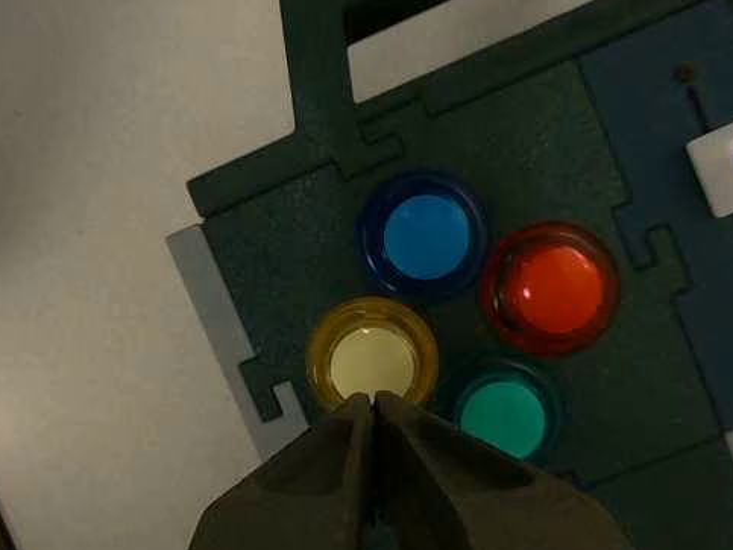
- Give a pixel on a yellow button, and its distance along the optical axis in centimeters.
= (374, 357), 15 cm
- I need the actual distance from pixel (157, 5) to pixel (656, 476), not the on-screen one. [centimeters]
= 23
- Where along the depth axis is pixel (686, 275), counting from the camera? [centimeters]
= 16
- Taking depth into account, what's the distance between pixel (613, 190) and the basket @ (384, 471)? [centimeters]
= Can't see any basket.
